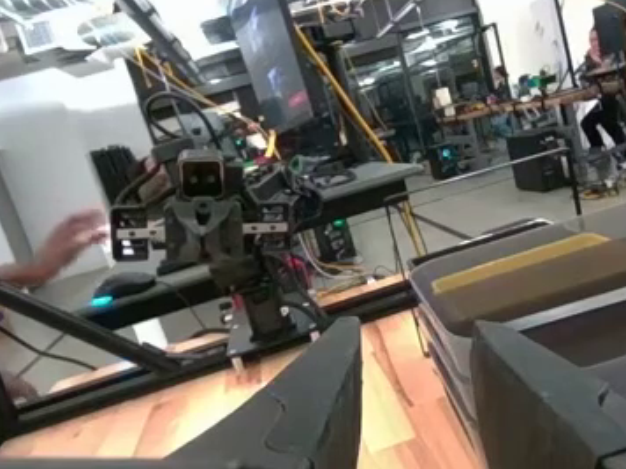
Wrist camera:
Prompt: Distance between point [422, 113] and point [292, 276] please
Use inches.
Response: 181.9 in

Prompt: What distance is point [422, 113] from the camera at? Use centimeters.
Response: 512.6 cm

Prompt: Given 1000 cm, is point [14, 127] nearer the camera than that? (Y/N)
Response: Y

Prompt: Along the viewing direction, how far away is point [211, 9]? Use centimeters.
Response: 385.7 cm

